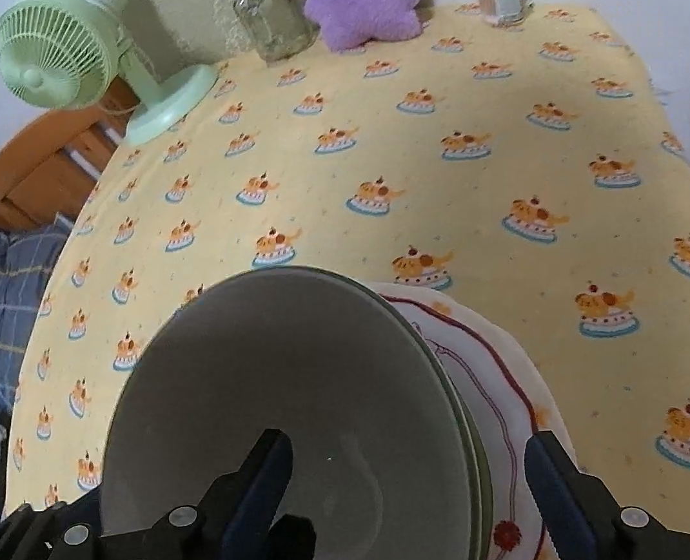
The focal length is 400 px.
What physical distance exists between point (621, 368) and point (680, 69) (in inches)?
22.69

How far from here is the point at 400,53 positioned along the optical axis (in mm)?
388

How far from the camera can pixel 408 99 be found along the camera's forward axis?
33.7 cm

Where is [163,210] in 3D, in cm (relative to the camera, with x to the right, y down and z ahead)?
(-19.4, -7.8, 38.8)

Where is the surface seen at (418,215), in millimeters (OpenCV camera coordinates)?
(49, -44, 266)

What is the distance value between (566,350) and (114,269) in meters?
0.418

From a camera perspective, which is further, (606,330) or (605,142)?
(605,142)

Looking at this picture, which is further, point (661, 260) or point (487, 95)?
point (487, 95)

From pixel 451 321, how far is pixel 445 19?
0.433 metres

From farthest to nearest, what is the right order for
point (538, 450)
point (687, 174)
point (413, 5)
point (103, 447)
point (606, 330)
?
point (413, 5) > point (103, 447) > point (687, 174) > point (606, 330) > point (538, 450)

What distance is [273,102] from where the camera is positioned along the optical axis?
0.415 m

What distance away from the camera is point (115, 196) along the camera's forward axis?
457 mm

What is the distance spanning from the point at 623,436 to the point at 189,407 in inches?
7.99

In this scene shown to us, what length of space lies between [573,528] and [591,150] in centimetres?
27.6

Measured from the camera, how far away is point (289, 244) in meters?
0.293

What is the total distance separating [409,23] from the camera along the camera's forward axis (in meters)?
0.385

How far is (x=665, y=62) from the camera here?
393 mm

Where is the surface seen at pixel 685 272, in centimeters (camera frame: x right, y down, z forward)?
(20.7, -1.3, 18.0)

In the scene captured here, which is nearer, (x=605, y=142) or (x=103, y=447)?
(x=605, y=142)

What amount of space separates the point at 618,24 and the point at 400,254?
19.92 inches

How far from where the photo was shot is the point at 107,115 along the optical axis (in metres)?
0.633

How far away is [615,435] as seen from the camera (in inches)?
6.14

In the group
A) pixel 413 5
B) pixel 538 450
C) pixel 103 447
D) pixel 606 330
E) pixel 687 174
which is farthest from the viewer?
pixel 413 5
